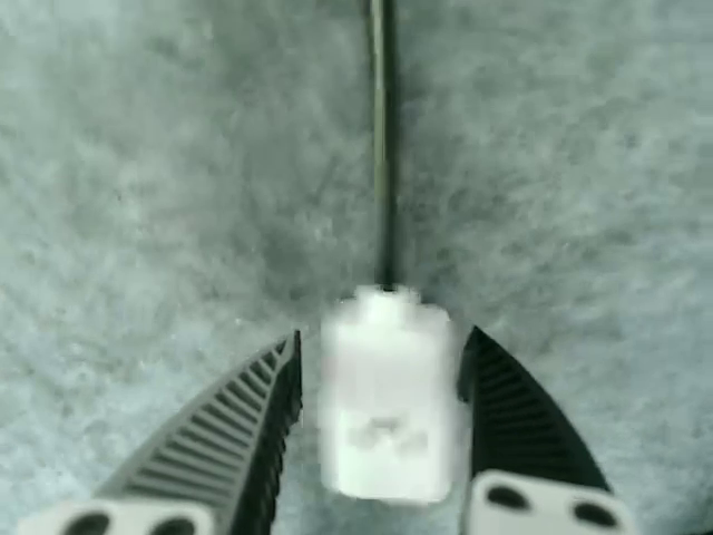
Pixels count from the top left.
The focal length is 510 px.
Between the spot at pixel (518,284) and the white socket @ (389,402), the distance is 4.0 centimeters.
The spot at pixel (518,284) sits 11.8 centimeters from the camera.
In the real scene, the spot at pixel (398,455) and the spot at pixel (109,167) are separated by 8.9 centimeters, point to point.
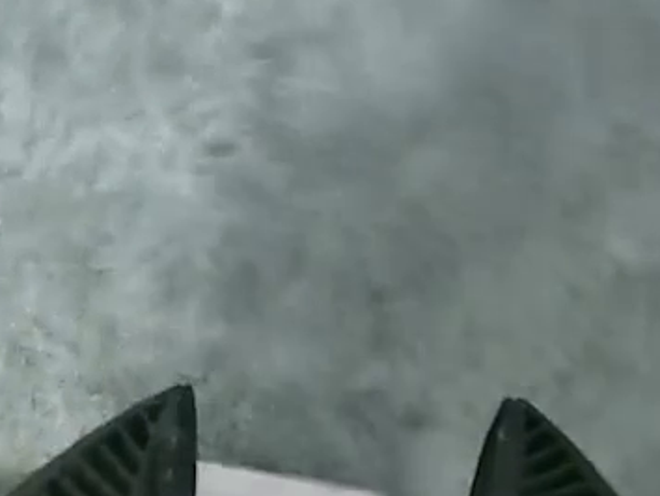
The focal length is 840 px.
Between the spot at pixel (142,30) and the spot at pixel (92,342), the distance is 5.5 centimeters.
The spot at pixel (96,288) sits 14.5 centimeters from the camera.
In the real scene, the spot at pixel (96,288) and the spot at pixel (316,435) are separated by 4.6 centimeters, point to point.
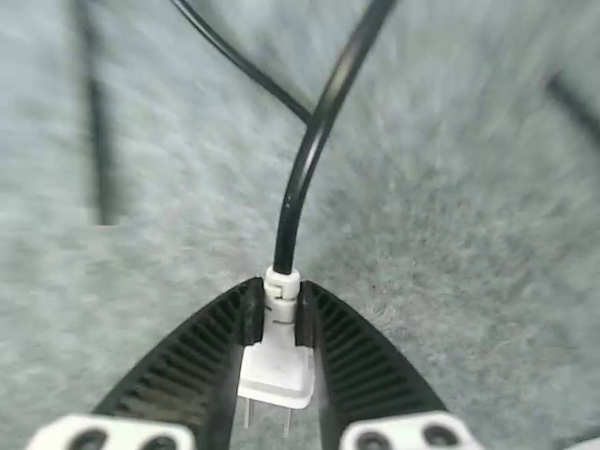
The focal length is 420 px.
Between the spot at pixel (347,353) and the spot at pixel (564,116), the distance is 12.3 centimeters.
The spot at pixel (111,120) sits 14.7 centimeters from the camera.
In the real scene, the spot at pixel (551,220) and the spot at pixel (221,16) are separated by 14.3 centimeters, point to point.
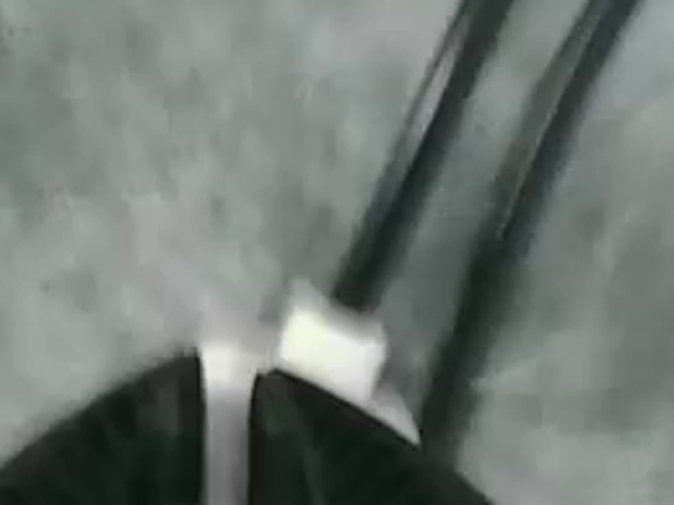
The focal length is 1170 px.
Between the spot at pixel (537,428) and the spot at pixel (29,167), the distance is 6.9 centimeters.
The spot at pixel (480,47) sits 13.2 centimeters from the camera.
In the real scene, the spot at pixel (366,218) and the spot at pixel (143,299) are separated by 2.9 centimeters, point to point.
